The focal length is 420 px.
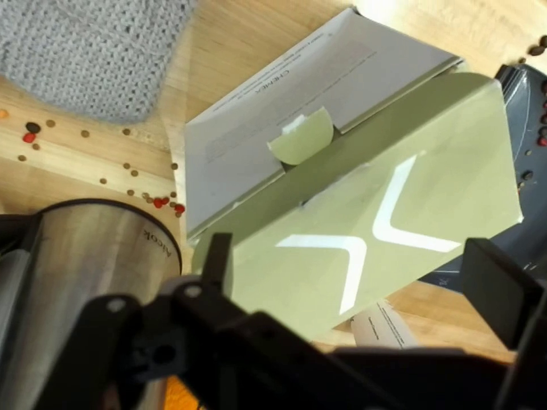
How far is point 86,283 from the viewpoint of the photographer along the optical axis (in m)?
0.308

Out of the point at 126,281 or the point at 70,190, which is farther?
the point at 70,190

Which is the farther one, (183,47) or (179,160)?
(179,160)

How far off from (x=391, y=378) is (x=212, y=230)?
0.432ft

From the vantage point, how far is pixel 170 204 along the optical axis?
38.0 cm

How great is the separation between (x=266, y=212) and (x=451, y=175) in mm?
88

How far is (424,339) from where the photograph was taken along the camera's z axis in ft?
1.885

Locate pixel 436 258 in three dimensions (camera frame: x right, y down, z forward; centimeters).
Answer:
(9.6, 3.2, 24.7)

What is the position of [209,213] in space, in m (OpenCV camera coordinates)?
(-0.033, 0.005, 0.216)

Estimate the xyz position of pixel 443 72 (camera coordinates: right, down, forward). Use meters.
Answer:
(0.076, -0.060, 0.187)

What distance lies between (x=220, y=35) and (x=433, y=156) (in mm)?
196

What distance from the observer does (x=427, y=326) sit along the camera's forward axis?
0.557 meters

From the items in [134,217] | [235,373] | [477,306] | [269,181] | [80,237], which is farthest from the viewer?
[134,217]

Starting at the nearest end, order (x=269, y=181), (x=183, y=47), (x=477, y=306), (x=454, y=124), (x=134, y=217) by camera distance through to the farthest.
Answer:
(x=477, y=306), (x=454, y=124), (x=269, y=181), (x=183, y=47), (x=134, y=217)

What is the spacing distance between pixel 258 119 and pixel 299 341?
196 mm

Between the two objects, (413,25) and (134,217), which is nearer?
(413,25)

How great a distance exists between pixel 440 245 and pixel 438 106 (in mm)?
94

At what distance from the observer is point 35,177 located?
1.132 feet

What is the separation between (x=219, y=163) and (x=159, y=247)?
0.152m

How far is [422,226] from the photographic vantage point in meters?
0.218

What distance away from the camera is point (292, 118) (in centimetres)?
23.8

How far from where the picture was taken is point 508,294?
0.130 m

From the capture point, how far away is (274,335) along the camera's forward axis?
0.090 metres
